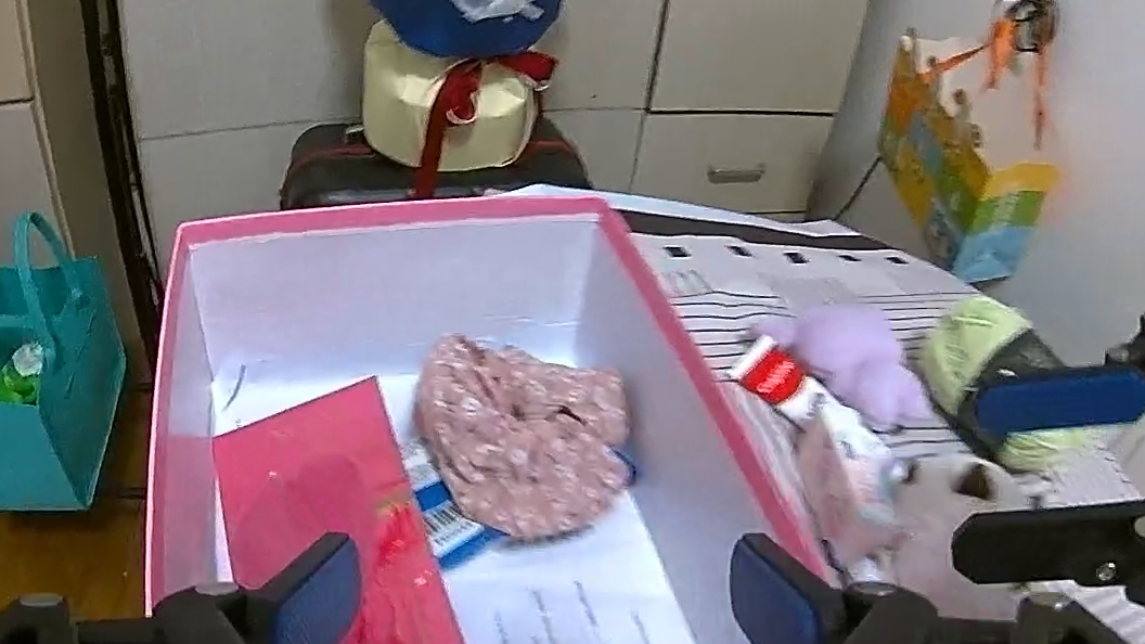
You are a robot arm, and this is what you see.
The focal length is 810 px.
Question: What depth does the camera see the red card seen at column 313, row 469 at? [millimetres] Reply in plain English.
Answer: 318 mm or so.

Question: Determine the physical width of the cloth seen at column 518, row 436. [millimetres] Reply in plain English.
Answer: 95 mm

Question: Between the cloth seen at column 518, row 436 and the teal bag seen at column 13, row 455, which is at greater depth? Reply in plain English.
Answer: It's the teal bag.

